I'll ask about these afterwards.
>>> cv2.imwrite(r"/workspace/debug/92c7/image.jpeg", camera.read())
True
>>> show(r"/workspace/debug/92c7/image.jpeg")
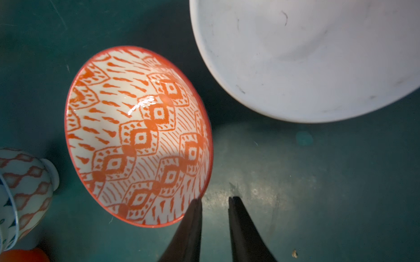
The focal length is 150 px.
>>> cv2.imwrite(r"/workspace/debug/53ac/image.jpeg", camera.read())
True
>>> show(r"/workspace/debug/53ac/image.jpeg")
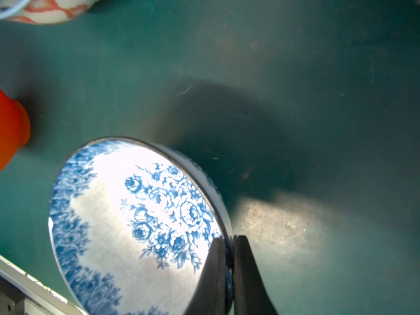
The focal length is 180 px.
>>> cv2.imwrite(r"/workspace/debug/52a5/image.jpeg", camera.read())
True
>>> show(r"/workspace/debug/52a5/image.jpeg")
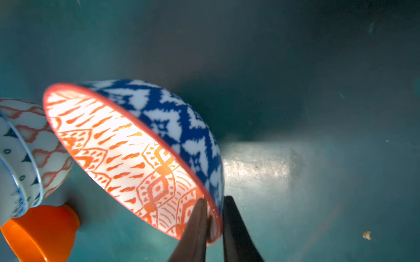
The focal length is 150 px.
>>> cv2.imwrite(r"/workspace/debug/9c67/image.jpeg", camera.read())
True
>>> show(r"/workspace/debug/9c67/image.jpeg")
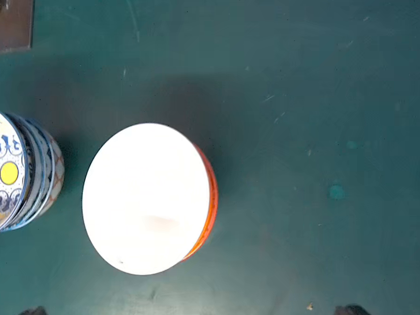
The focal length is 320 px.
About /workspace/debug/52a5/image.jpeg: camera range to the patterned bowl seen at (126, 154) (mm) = 126
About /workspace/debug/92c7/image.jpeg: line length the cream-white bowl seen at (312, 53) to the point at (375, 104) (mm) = 56
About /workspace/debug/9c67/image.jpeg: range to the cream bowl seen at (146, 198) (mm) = 260
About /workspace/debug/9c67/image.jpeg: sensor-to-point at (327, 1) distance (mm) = 339
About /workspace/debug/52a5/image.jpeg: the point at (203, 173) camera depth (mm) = 60
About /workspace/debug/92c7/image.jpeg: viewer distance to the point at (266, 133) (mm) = 137
